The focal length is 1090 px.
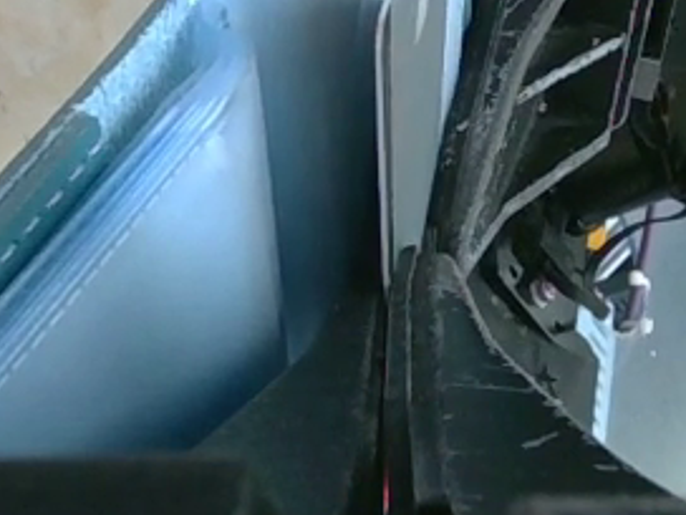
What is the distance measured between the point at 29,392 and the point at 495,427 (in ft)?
0.127

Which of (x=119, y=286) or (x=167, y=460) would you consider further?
(x=119, y=286)

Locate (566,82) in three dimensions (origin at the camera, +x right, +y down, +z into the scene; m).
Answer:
(0.049, -0.038, 0.232)

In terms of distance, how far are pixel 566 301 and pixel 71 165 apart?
0.451 m

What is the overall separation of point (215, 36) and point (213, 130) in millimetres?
11

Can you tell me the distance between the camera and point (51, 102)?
0.329m

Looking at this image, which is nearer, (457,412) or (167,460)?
(167,460)

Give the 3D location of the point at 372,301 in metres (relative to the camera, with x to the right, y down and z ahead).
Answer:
(0.003, 0.005, 0.127)

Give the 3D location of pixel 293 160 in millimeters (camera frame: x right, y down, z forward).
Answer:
(-5, -11, 121)

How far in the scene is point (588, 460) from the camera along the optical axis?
84 mm

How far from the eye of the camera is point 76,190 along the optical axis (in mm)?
104

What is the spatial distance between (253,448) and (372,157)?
0.152ft

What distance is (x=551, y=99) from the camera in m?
0.232

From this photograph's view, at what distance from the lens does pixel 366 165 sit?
4.87 inches

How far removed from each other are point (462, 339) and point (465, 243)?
0.073 metres

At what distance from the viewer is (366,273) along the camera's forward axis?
0.433ft

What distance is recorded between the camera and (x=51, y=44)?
0.334 m

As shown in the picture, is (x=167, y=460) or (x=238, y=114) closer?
(x=167, y=460)

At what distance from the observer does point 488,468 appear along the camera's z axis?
83 millimetres

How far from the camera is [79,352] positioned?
0.322 feet
